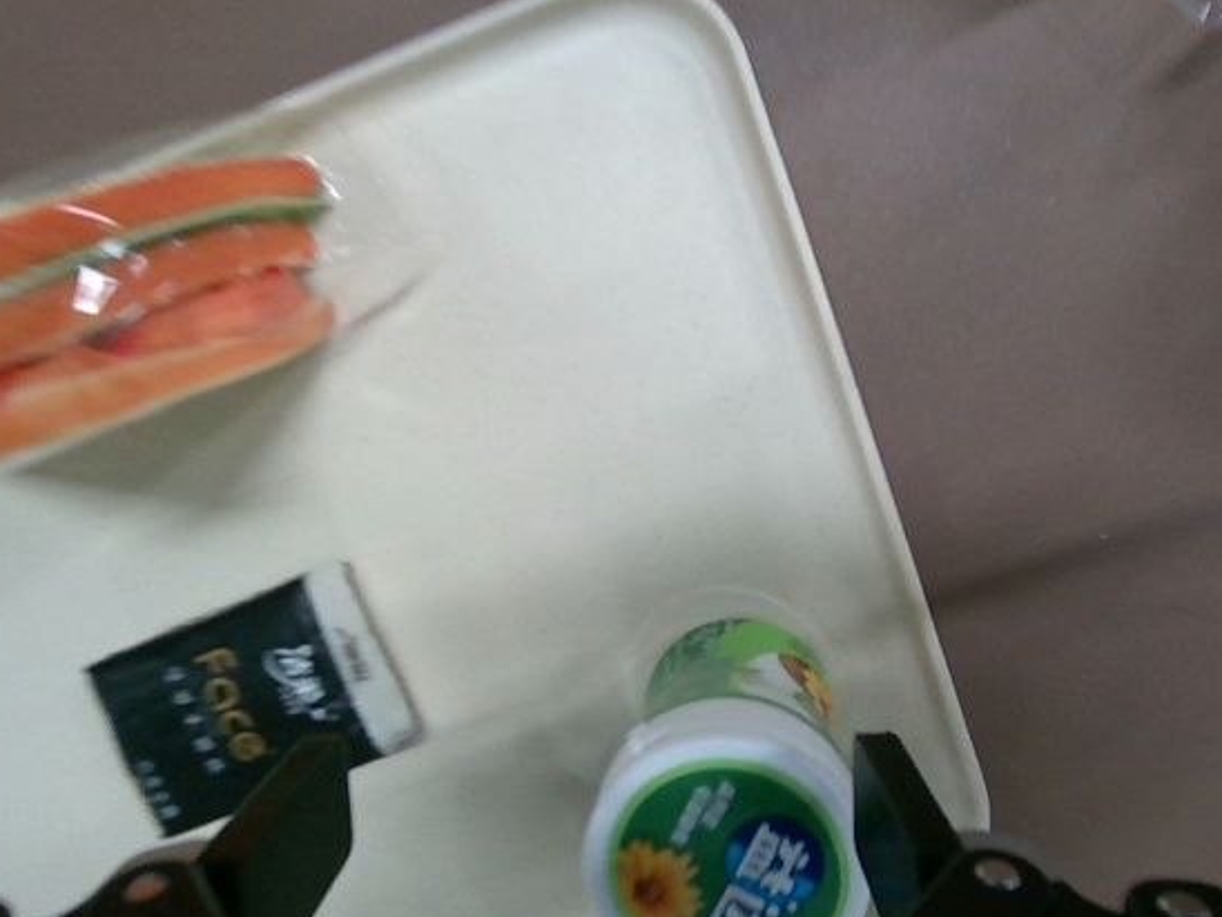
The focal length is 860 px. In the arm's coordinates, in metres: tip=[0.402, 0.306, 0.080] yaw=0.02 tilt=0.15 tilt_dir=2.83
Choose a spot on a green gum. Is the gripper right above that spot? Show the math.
Green gum: at (728, 851)
Where the gripper would land: (674, 609)
Gap right in the picture ~ 0.021 m
Gap up in the picture ~ -0.020 m
Picture right, in the arm's axes = (cos(yaw), sin(yaw)) = (cos(0.02), sin(0.02)) = (1.000, 0.020)
Picture up, in the arm's axes = (-sin(yaw), cos(yaw)) = (-0.020, 1.000)
Move = gap right * picture right + gap up * picture up = 0.021 * (1.000, 0.020) + (-0.020) * (-0.020, 1.000) = (0.021, -0.020) m
Goal = tip + move = (0.402, 0.306) + (0.021, -0.020) = (0.423, 0.286) m
Distance to move = sqrt(0.021**2 + (-0.020)**2) = 0.029 m
Lined up (within 0.02 m)? 0.029 >= 0.02, so no
